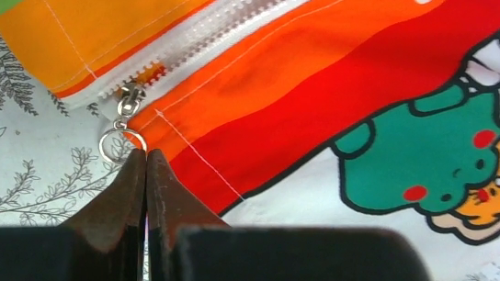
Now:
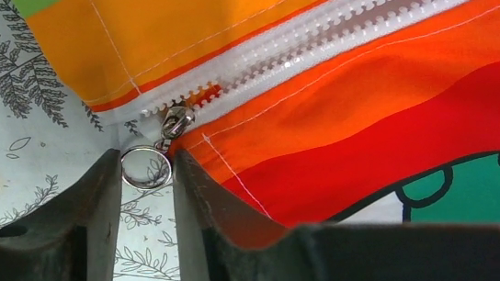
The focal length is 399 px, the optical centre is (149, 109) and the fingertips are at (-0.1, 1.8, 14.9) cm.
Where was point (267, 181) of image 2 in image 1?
[218, 147]
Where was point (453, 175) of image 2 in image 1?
[375, 127]
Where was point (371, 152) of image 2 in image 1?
[301, 113]
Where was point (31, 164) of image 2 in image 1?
[9, 152]
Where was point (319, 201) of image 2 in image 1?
[264, 162]
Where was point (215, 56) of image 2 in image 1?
[154, 39]
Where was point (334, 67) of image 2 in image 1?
[257, 40]
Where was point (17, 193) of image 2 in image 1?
out of view
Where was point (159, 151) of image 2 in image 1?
[122, 131]
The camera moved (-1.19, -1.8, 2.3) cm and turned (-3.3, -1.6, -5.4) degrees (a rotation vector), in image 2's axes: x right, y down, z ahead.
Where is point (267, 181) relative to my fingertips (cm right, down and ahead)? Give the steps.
Match in image 1: (218, 147)
Lens distortion: small
Corrected for the turn = (218, 147) rotated by (3.3, 1.6, 5.4) degrees = (226, 131)
Disparity in y = 131 − 181 = -50 px
Pixels from centre = 131 − 109 = 22 px
Depth = (focal length × move down − pixels from centre × move ahead) ÷ disparity = (399 × (-1.8) − 22 × 2.3) ÷ (-50) = (-718.2 − 50.6) ÷ (-50) = -768.8 ÷ (-50) = 15.4 cm
Right of the camera = (x − centre x) × depth ÷ focal length = (267 − 149) × 15.4 ÷ 399 = 4.6 cm
Down from the camera = (y − centre y) × depth ÷ focal length = (181 − 109) × 15.4 ÷ 399 = 2.8 cm
Offset = (right, down, depth) − fingertips = (4.6, 2.8, 15.4) − (-0.1, 1.8, 14.9) = (4.7, 1.0, 0.5) cm
Between the fingers? maybe
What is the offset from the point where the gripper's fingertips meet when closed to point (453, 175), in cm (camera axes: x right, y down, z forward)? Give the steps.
Match in image 1: (375, 127)
Lens distortion: small
Corrected for the turn = (375, 127) rotated by (3.3, 1.6, 5.4) degrees = (388, 126)
Disparity in x = 388 − 453 = -65 px
Pixels from centre = 388 − 149 = 239 px
Depth = (focal length × move right − pixels from centre × move ahead) ÷ disparity = (399 × (-1.19) − 239 × 2.3) ÷ (-65) = (-474.81 − 549.7) ÷ (-65) = -1024.51 ÷ (-65) = 15.8 cm
Right of the camera ≈ 12.3 cm
Down from the camera ≈ 2.7 cm
Offset = (right, down, depth) − fingertips = (12.3, 2.7, 15.8) − (-0.1, 1.8, 14.9) = (12.4, 0.9, 0.9) cm
Between the fingers? no
